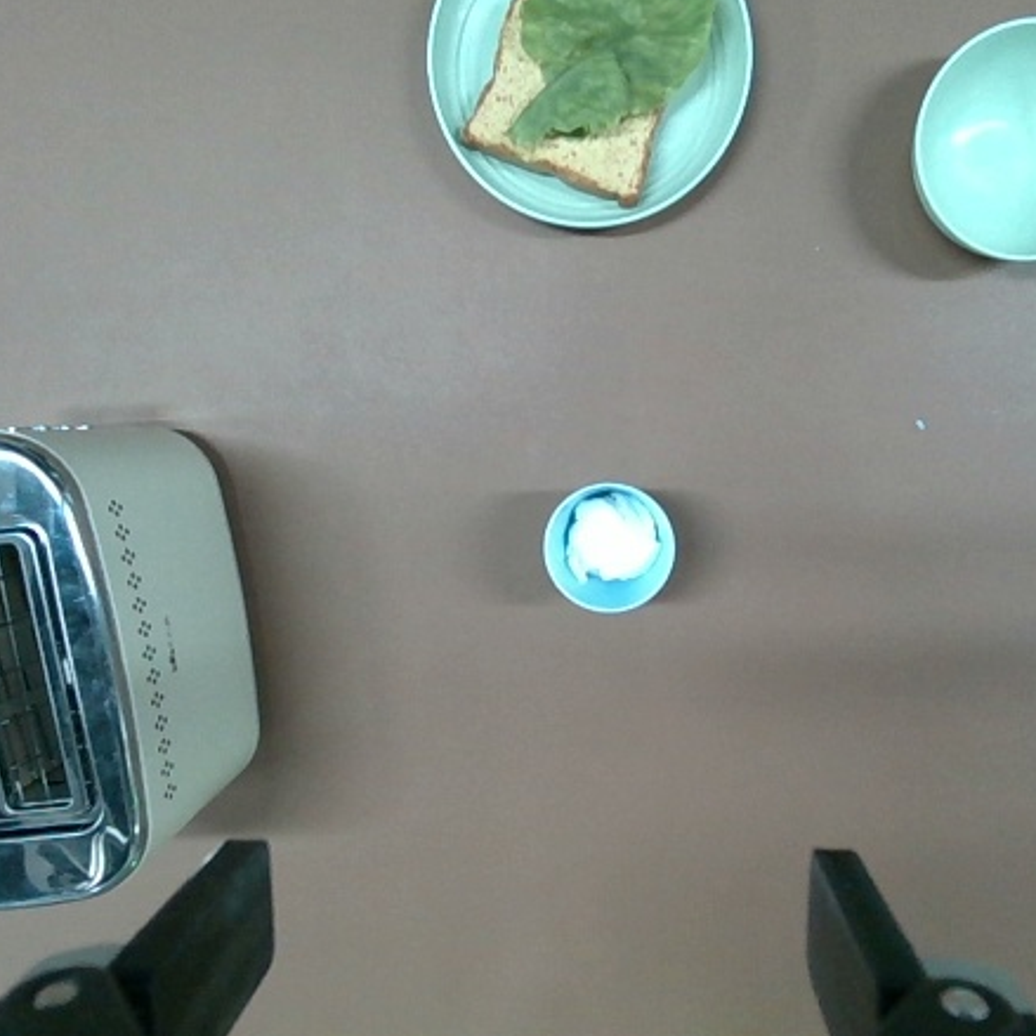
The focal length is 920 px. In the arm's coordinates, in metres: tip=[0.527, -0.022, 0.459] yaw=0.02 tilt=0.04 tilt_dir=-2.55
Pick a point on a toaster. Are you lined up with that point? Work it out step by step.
Toaster: at (64, 548)
Spot straight below the gripper: (605, 577)
Offset right in the picture ~ -0.263 m
Offset up in the picture ~ 0.039 m
Picture right, in the arm's axes = (cos(yaw), sin(yaw)) = (cos(0.02), sin(0.02)) = (1.000, 0.020)
Picture up, in the arm's axes = (-sin(yaw), cos(yaw)) = (-0.020, 1.000)
Move = offset right * picture right + offset up * picture up = -0.263 * (1.000, 0.020) + 0.039 * (-0.020, 1.000) = (-0.264, 0.034) m
New position = tip + move = (0.527, -0.022) + (-0.264, 0.034) = (0.263, 0.012) m
Distance to move = sqrt((-0.264)**2 + 0.034**2) = 0.266 m
Lined up (within 0.02 m)? 0.266 >= 0.02, so no
